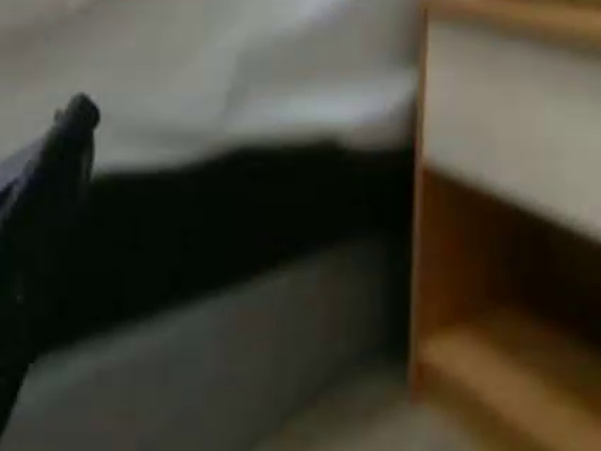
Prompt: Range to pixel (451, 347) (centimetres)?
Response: 88.6 cm or so.

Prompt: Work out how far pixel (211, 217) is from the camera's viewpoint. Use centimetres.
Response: Looks like 76.6 cm.

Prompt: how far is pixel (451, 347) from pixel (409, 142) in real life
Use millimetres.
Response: It comes to 205 mm.

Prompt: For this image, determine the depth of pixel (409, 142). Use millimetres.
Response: I'd say 895 mm.

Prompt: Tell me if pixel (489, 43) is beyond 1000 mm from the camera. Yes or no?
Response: No

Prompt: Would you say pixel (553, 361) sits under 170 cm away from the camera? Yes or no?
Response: Yes

